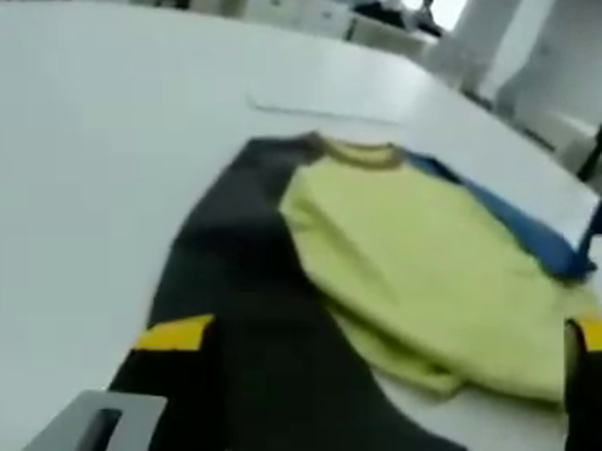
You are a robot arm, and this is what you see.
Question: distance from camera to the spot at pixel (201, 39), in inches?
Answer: approx. 26.0 in

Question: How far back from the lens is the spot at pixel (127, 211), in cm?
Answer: approx. 26.1 cm

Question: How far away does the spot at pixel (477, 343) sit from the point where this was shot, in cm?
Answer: approx. 20.7 cm

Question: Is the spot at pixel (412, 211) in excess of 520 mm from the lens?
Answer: no

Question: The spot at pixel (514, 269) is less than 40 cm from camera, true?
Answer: yes

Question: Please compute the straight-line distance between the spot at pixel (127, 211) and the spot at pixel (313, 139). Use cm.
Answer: approx. 23.7 cm

